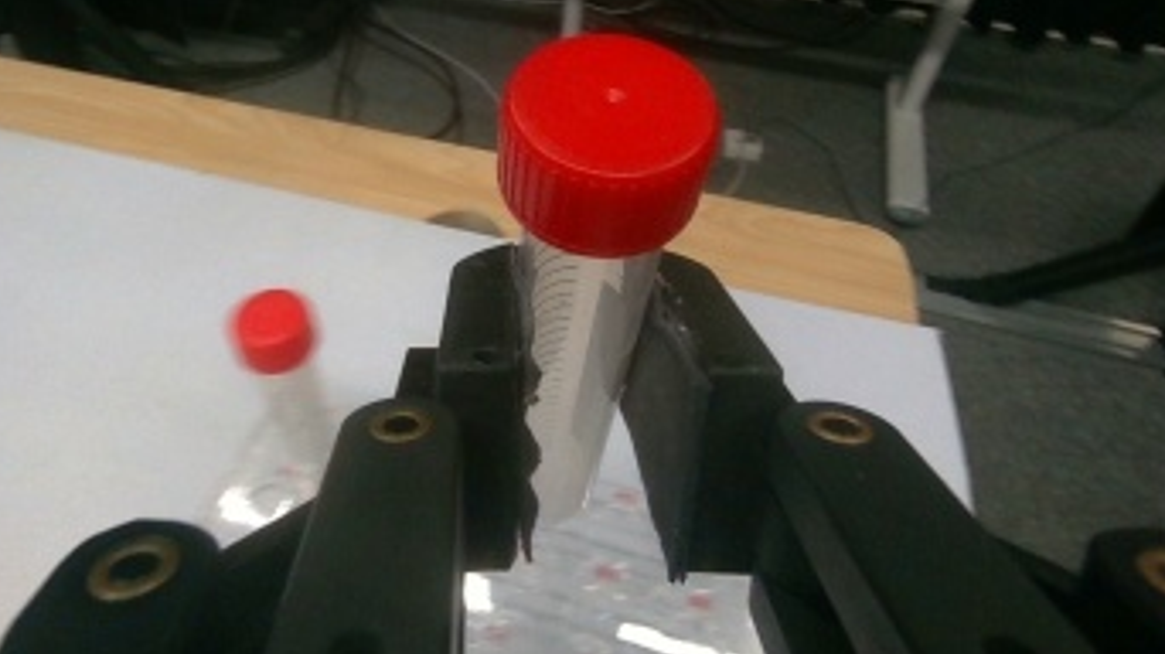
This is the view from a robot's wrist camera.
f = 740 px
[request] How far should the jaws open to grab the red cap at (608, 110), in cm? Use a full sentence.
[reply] Edge to edge, the red cap at (608, 110) spans 1.9cm.
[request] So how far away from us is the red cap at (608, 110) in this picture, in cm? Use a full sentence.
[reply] From where the picture was taken, the red cap at (608, 110) is about 6.8cm away.
